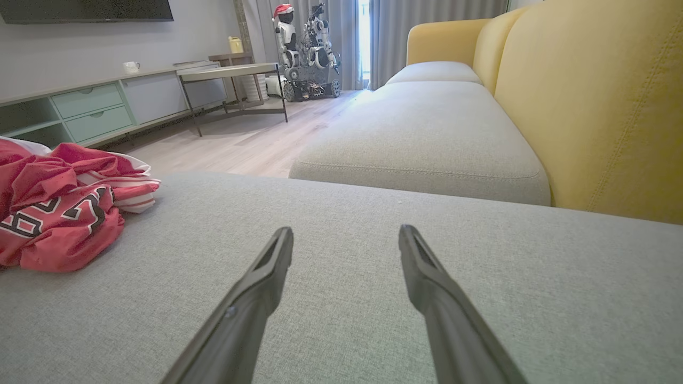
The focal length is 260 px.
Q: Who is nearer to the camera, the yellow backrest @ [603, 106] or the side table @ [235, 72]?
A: the yellow backrest
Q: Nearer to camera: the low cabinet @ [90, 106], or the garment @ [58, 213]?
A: the garment
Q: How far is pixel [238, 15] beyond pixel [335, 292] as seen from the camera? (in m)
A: 2.73 metres
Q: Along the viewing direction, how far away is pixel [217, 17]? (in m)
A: 2.79 metres
